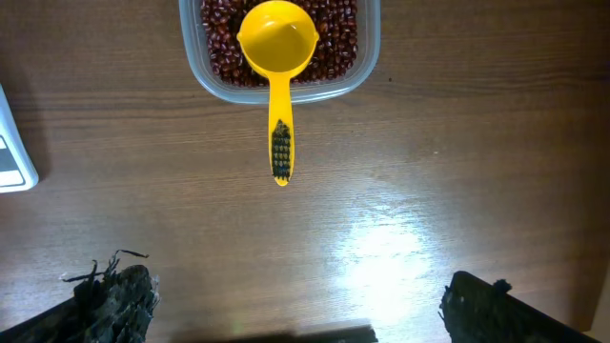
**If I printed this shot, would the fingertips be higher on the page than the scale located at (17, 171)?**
Nope.

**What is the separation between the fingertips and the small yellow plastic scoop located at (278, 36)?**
9.3 in.

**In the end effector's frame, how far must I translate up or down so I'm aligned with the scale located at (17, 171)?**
Go 2.4 in down.

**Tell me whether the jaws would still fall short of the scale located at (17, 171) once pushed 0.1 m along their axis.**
yep

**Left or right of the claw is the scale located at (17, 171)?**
Confirmed: left.

